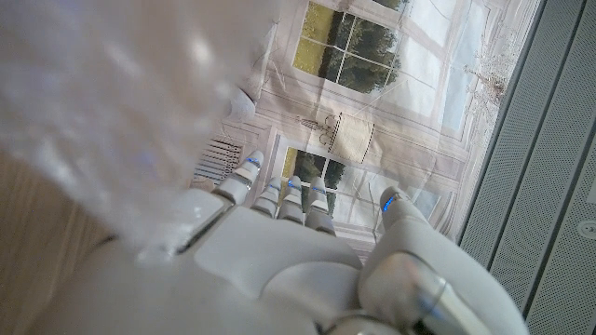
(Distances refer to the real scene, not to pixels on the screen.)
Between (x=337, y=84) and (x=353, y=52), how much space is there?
0.082 meters

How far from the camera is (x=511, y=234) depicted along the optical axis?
1.082 meters

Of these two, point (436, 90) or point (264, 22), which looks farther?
point (436, 90)

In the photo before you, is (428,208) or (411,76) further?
(428,208)

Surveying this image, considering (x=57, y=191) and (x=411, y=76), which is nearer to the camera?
(x=57, y=191)

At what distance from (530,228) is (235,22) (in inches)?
60.20

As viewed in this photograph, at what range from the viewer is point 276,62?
53.7 centimetres

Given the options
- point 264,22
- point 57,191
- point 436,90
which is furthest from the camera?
point 436,90

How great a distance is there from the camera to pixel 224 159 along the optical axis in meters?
0.550

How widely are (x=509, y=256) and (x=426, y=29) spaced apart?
1169mm

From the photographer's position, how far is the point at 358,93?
1.865ft

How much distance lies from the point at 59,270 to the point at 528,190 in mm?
1665

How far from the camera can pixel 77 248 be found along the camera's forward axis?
0.648 feet

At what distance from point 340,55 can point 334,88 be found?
7.8cm

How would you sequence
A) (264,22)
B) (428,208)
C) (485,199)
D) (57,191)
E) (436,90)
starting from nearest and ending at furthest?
(57,191), (264,22), (436,90), (428,208), (485,199)

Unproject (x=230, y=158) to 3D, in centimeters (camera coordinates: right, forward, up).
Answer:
(-19.1, 55.3, 4.0)

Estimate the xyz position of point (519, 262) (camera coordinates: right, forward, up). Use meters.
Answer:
(1.089, 1.038, -0.408)

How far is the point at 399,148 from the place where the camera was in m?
0.605

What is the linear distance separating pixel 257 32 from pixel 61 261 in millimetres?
535

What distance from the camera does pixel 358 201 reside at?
2.158 ft

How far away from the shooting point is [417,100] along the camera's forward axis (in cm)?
57.8

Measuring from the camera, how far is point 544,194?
1041 mm

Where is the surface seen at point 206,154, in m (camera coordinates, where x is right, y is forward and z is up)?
(-0.249, 0.538, 0.048)
